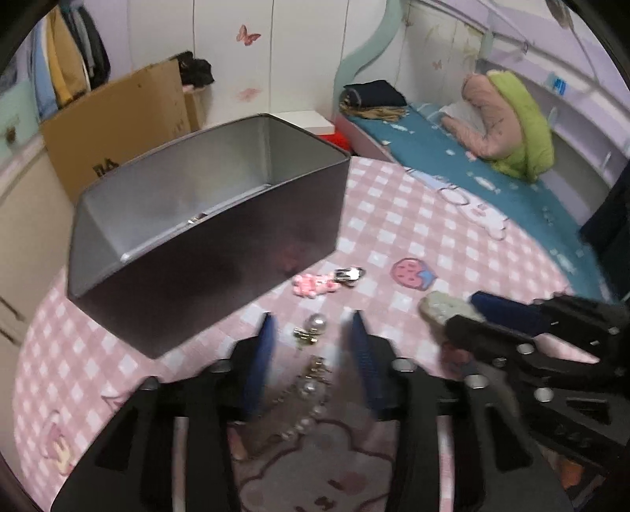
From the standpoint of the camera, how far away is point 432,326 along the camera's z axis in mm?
130

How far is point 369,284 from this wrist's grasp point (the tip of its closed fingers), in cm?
4.5

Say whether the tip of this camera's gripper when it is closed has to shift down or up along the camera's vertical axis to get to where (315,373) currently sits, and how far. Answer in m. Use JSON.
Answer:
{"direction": "down", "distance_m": 0.021}

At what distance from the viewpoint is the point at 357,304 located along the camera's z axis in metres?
0.139

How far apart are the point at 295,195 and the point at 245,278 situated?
1.90 inches

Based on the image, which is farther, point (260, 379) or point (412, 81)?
point (412, 81)

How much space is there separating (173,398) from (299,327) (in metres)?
0.078

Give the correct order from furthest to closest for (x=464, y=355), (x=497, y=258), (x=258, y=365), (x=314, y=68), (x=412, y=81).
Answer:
(x=412, y=81), (x=314, y=68), (x=497, y=258), (x=464, y=355), (x=258, y=365)

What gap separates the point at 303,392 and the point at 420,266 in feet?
0.368

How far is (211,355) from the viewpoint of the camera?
0.115 meters

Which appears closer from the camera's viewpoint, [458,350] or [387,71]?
[458,350]

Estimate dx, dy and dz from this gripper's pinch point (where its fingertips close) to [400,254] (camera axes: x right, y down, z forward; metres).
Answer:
(0.063, -0.040, 0.033)

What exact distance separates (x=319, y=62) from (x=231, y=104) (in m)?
0.548

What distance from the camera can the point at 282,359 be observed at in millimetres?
117

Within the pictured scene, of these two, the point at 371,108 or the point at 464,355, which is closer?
the point at 464,355

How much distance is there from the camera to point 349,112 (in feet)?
3.694

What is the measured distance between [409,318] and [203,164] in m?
0.171

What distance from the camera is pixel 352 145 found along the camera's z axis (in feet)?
3.844

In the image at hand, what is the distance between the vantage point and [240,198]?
0.631 ft

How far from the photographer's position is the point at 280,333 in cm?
12.6

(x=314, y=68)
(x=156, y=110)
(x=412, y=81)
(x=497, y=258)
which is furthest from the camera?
(x=412, y=81)

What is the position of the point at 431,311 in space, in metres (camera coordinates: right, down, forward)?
(0.071, 0.029, 0.129)

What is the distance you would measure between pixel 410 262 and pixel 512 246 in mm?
129

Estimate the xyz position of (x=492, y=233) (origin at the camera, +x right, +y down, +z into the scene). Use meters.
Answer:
(0.175, -0.028, 0.186)

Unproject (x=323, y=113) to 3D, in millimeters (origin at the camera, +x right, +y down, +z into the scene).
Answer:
(74, -910, 1291)

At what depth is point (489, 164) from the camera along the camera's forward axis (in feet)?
3.160

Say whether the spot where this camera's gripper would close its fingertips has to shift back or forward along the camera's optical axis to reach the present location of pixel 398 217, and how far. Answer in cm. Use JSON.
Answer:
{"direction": "forward", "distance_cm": 5.7}
